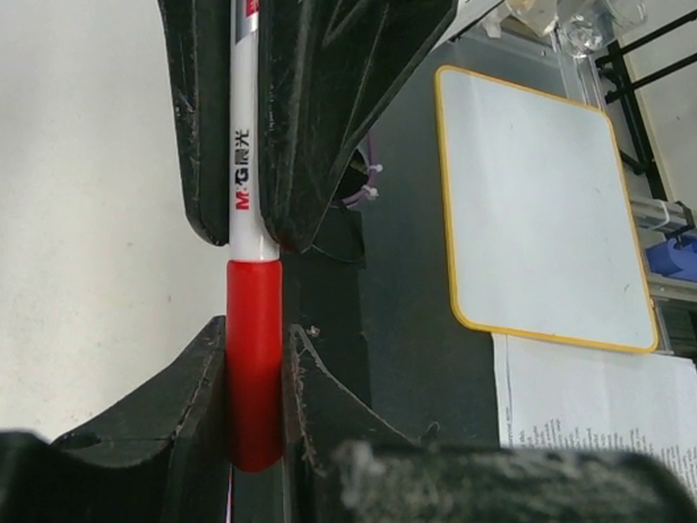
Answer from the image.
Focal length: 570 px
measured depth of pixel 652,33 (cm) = 227
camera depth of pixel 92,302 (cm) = 44
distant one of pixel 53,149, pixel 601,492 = pixel 53,149
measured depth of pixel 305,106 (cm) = 10
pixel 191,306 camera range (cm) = 48
